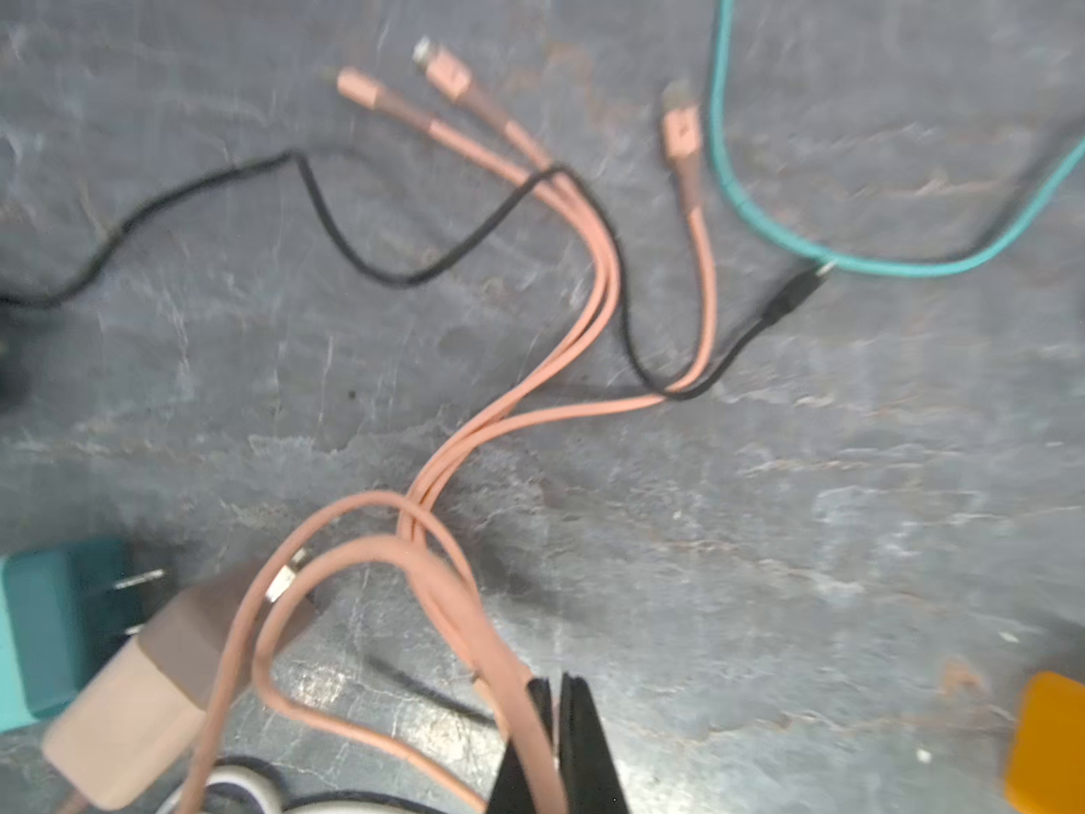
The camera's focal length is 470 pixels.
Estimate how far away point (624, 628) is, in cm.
16.4
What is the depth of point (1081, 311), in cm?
18.8
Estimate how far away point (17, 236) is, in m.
0.148
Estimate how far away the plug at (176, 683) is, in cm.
11.0
